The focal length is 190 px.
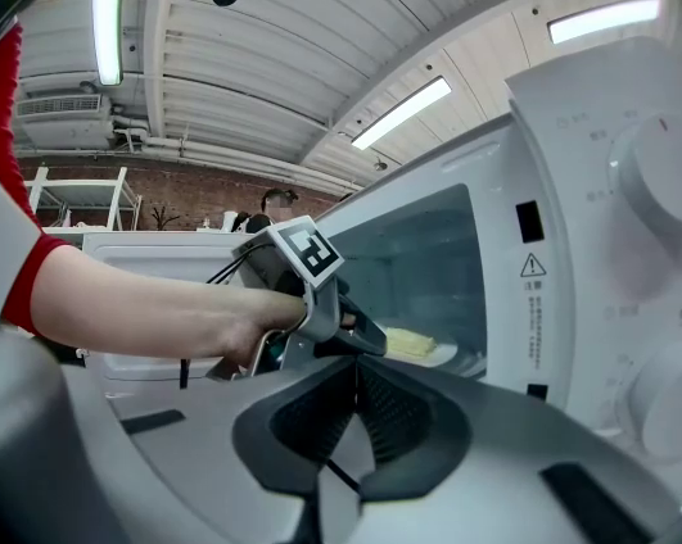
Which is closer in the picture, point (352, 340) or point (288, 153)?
point (352, 340)

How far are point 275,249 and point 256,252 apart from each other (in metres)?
0.04

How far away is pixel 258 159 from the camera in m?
1.80

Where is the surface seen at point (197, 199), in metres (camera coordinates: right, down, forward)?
(-1.454, -0.705, 1.648)

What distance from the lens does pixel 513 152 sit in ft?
0.20

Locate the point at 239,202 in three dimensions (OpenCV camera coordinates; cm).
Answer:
(-110.7, -74.3, 191.5)

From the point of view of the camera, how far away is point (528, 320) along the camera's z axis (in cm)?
6.2

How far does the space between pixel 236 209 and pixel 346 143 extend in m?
1.44

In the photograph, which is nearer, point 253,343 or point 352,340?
point 253,343

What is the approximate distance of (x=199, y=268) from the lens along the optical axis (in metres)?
0.22

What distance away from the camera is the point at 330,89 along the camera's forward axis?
1.27m

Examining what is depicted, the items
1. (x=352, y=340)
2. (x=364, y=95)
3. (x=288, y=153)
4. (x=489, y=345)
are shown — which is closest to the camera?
(x=489, y=345)

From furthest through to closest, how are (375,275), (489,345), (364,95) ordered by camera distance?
1. (364,95)
2. (375,275)
3. (489,345)

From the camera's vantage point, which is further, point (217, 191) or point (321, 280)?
point (217, 191)

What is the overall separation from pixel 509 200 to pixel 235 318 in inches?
6.91

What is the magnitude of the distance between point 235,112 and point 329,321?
2.20 m

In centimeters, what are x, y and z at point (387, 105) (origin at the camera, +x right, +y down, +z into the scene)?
(41.3, -157.4, 144.3)

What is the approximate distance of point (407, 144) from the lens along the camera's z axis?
200.5cm

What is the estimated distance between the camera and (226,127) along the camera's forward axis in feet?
5.07

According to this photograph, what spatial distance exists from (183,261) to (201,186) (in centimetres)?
210.1

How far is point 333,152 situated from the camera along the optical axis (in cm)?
213.2

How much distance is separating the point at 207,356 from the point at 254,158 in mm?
2212

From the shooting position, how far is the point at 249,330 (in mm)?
132
